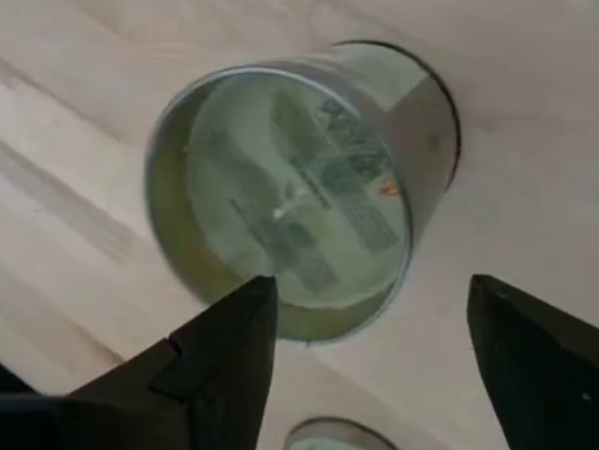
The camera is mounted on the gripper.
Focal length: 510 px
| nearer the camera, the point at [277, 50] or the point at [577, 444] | The point at [577, 444]. |
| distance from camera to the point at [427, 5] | 17.4 centimeters. |
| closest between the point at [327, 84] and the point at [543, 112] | The point at [327, 84]. |
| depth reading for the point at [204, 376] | 6.4 centimeters. |
